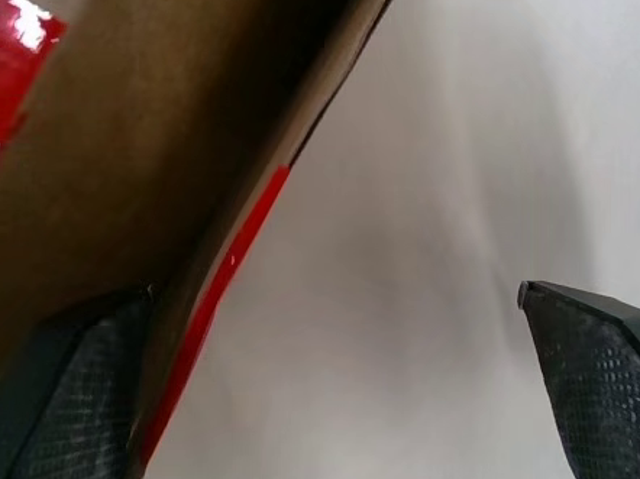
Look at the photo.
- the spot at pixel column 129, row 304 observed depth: 3.2 in
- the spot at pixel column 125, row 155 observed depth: 3.3 in
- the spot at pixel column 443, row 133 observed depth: 4.6 in
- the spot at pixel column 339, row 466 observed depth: 4.6 in
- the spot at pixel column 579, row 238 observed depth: 4.4 in
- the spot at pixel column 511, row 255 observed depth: 4.5 in
